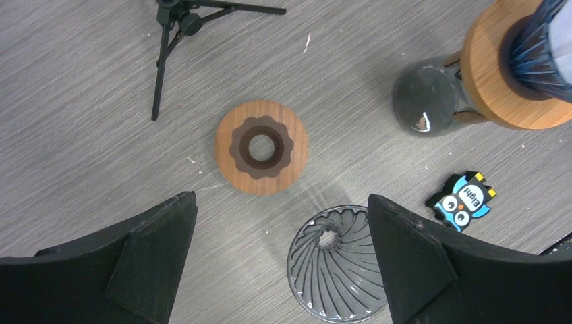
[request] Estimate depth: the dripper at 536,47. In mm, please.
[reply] It's 165 mm away.
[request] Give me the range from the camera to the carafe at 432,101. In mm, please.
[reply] Approximately 278 mm.
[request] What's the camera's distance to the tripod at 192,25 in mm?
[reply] 266 mm from the camera.
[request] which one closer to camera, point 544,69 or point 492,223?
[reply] Point 544,69 is the nearer one.
